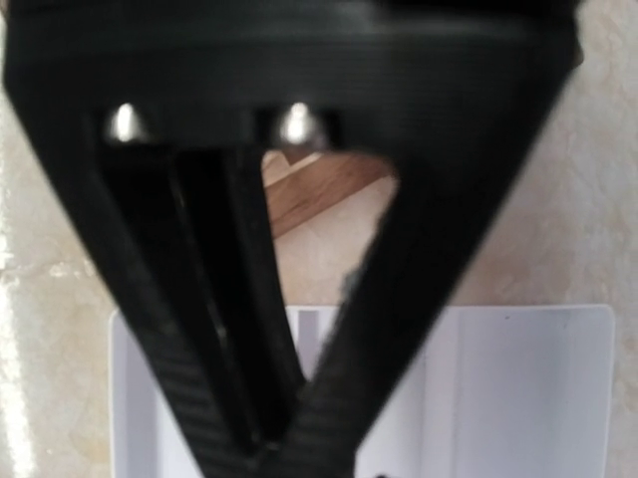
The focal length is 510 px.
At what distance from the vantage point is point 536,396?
286 mm

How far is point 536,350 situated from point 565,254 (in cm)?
6.3

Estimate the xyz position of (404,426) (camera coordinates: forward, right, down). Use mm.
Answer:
(265, 49, 102)

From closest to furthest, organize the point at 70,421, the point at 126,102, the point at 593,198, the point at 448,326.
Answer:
the point at 126,102, the point at 70,421, the point at 448,326, the point at 593,198

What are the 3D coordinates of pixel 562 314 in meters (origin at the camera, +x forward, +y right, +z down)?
(0.295, 0.154, 0.046)

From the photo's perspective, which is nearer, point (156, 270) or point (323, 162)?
point (156, 270)

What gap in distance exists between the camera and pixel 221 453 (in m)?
0.07

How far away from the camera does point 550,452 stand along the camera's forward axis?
11.30 inches

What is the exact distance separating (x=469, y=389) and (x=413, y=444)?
0.04m

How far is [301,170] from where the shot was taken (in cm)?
23.6

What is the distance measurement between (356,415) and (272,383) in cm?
3.0

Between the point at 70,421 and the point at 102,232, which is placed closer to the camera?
the point at 102,232

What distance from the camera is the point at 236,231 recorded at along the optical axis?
86mm

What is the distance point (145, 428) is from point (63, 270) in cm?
8.7

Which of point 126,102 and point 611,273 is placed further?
point 611,273

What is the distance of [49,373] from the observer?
0.23 metres

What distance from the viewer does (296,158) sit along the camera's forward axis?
0.772 ft

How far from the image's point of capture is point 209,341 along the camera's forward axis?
7.2cm

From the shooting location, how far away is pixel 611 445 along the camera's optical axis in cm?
30.3

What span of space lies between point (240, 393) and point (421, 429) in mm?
217

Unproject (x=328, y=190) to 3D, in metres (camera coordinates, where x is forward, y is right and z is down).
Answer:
(0.239, 0.007, -0.023)

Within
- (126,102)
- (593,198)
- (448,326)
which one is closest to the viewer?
(126,102)

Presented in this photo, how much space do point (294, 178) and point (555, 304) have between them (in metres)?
0.18
